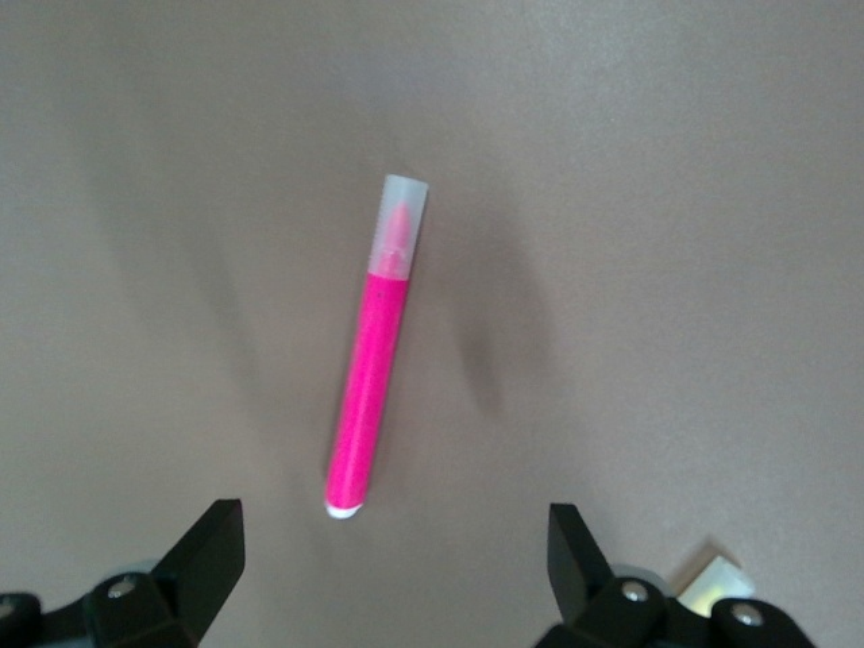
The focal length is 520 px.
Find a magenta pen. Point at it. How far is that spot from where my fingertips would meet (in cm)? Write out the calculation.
Where the fingertips would meet: pixel (400, 516), depth: about 16.4 cm
Magenta pen: pixel (373, 354), depth: about 19.4 cm
Ahead = object depth - fingertip depth = 19.4 - 16.4 = 3.0 cm
Right of the fingertips: about -1.2 cm
Down from the fingertips: about -4.9 cm
Straight-line distance = sqrt(ahead^2 + right^2 + down^2) = sqrt(3.0^2 + (-1.2)^2 + (-4.9)^2) = 5.9 cm
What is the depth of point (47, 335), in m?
0.22
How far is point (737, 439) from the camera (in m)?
0.19
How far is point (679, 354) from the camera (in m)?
0.19
